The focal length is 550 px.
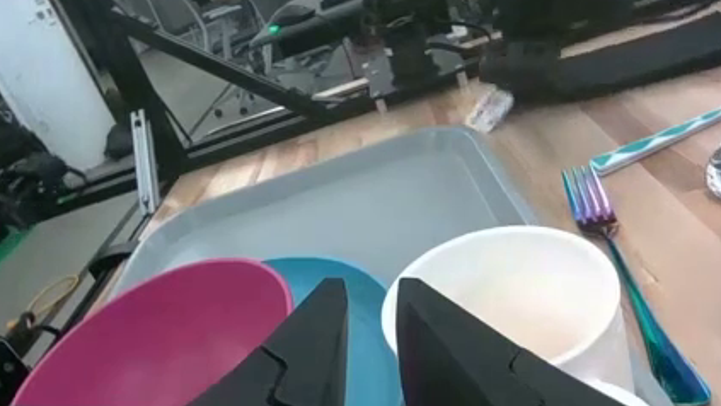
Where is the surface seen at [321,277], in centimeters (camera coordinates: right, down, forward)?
(-2.8, 5.2, 38.8)

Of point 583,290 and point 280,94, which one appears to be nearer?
point 583,290

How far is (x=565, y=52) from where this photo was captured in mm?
702

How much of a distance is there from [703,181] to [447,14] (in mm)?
404

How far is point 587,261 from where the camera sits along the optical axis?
22.0 centimetres

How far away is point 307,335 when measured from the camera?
0.256 feet

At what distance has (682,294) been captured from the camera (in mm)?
316

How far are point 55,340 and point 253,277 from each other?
0.284 metres

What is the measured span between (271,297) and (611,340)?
17.0cm

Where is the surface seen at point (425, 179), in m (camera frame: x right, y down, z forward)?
(0.059, -0.021, 0.519)

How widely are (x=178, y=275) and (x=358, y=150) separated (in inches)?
11.34

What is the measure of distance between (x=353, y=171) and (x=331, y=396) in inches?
19.95

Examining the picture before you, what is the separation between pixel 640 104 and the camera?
521 millimetres

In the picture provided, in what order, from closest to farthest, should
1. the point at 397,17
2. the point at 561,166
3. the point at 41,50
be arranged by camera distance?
1. the point at 561,166
2. the point at 397,17
3. the point at 41,50

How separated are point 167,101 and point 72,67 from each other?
10.534 ft

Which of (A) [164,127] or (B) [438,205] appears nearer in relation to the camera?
(B) [438,205]

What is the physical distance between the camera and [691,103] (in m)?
0.494

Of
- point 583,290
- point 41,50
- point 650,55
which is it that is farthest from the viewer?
point 41,50

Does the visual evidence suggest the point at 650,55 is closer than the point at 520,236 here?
No

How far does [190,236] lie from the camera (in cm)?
56.8

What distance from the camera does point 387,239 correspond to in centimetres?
45.2

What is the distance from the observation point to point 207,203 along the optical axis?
579 millimetres

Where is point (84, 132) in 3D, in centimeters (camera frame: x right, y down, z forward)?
(-186.7, -47.8, 357.9)
